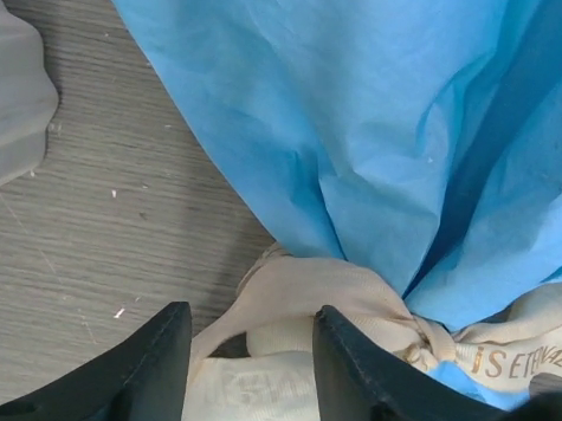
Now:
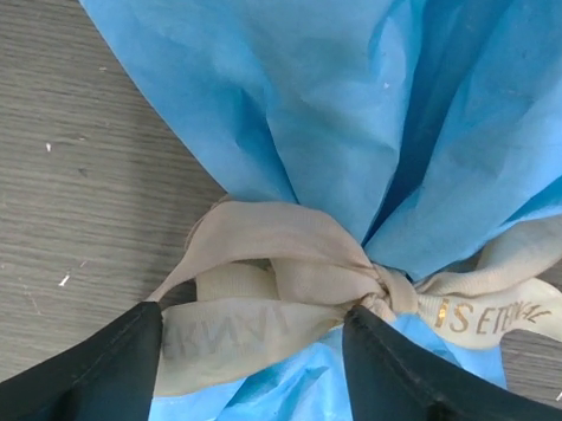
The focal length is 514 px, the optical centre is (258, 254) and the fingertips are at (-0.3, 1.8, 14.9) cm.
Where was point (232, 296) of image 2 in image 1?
[289, 351]
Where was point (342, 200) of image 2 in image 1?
[386, 258]
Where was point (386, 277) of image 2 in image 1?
[425, 328]
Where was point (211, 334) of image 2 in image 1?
[272, 385]
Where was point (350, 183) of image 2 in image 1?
[394, 243]
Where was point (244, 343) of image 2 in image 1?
[303, 394]
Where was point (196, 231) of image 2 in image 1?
[248, 280]
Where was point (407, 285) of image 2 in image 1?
[445, 335]
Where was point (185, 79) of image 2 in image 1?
[246, 143]
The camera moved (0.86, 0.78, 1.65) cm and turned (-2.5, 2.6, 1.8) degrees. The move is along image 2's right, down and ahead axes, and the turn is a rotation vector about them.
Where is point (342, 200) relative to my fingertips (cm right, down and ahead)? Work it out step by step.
Same point in image 1: (386, 258)
Lens distortion: small
Corrected for the turn = (386, 258) rotated by (2.5, -2.6, -1.8) degrees = (361, 232)
Parallax in y = 232 - 200 = 32 px
Pixels from centre = 232 - 254 = -22 px
Depth = (focal length * move down - pixels from centre * move ahead) / parallax = (514 * 0.78 - (-22) * 1.65) / 32 = (400.92 - (-36.3)) / 32 = 437.22 / 32 = 13.7 cm
Right of the camera = (x - centre x) * depth / focal length = (342 - 258) * 13.7 / 514 = 2.2 cm
Down from the camera = (y - centre y) * depth / focal length = (200 - 254) * 13.7 / 514 = -1.4 cm
Offset = (right, down, depth) - fingertips = (2.2, -1.4, 13.7) - (-0.3, 1.8, 14.9) = (2.5, -3.2, -1.2) cm
Between the fingers? no
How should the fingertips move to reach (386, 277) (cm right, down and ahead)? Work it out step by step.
Same point in image 1: (425, 328)
Lens distortion: small
Corrected for the turn = (425, 328) rotated by (2.5, -2.6, -1.8) degrees = (401, 300)
Parallax in y = 300 - 277 = 23 px
Pixels from centre = 300 - 254 = 46 px
Depth = (focal length * move down - pixels from centre * move ahead) / parallax = (514 * 0.78 - 46 * 1.65) / 23 = (400.92 - 75.9) / 23 = 325.02 / 23 = 14.1 cm
Right of the camera = (x - centre x) * depth / focal length = (386 - 258) * 14.1 / 514 = 3.5 cm
Down from the camera = (y - centre y) * depth / focal length = (277 - 254) * 14.1 / 514 = 0.6 cm
Offset = (right, down, depth) - fingertips = (3.5, 0.6, 14.1) - (-0.3, 1.8, 14.9) = (3.8, -1.2, -0.8) cm
Between the fingers? maybe
